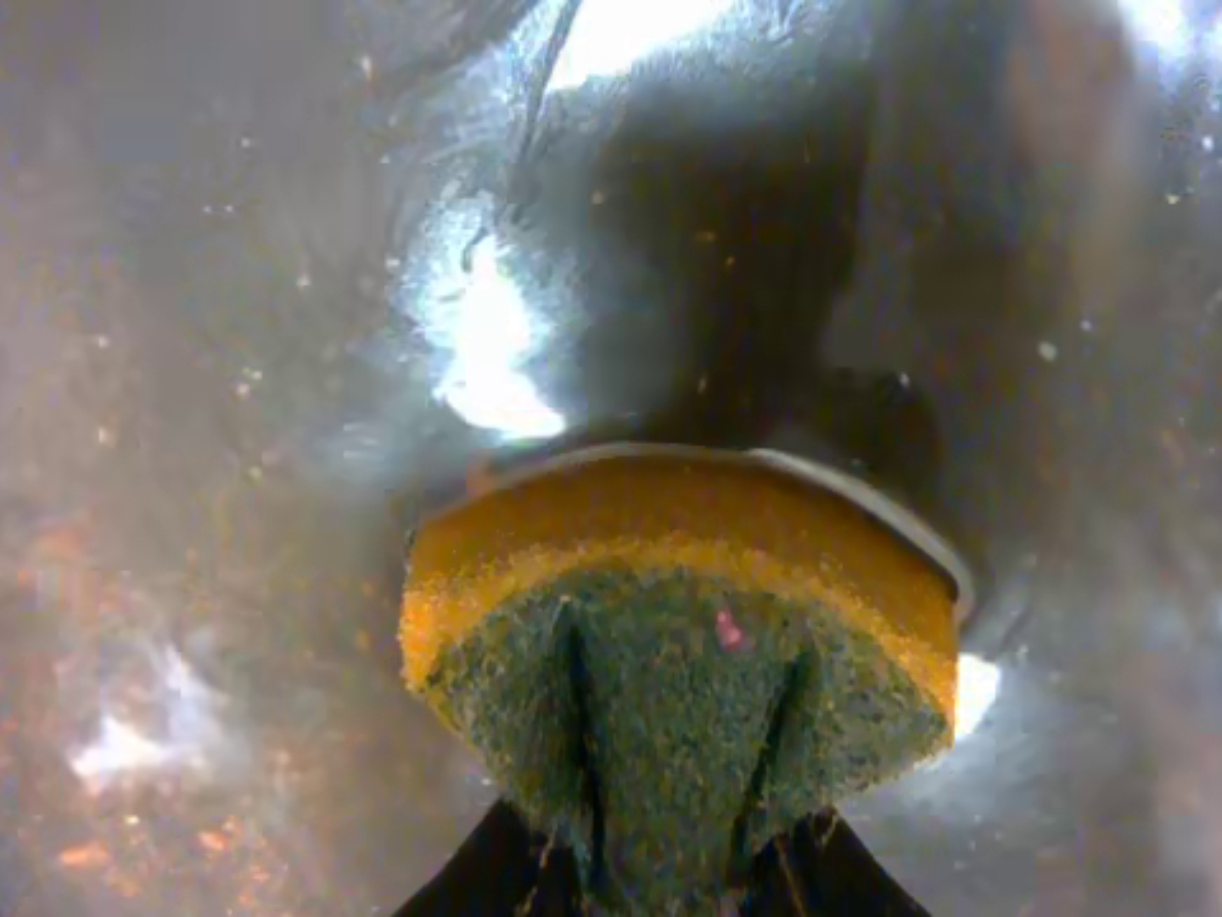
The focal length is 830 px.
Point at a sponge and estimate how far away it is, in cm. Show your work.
Location: (683, 561)
Opposite edges: (492, 775), (859, 510)
Span in pixels = √((859 - 492)² + (775 - 510)²) = 453 px
True span ≈ 4.3 cm
Distance = focal length × true span / span in pixels = 830 × 4.3 / 453 = 7.9 cm
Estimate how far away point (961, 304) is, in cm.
7.8
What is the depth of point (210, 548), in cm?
9.0
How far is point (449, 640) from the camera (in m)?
0.076
